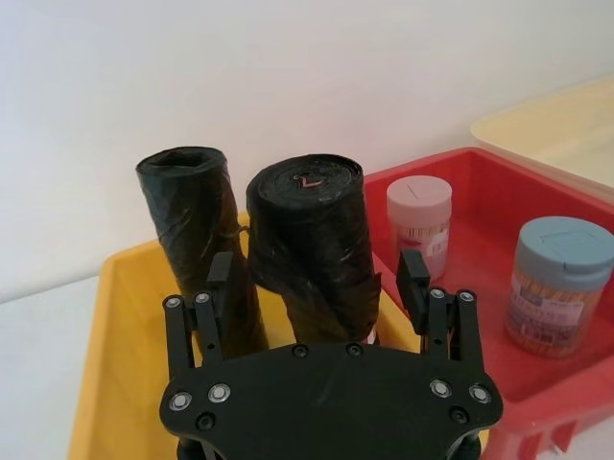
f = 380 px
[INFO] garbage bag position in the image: (307,205)
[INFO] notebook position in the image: No notebook in view.
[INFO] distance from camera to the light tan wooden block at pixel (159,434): No light tan wooden block in this image.
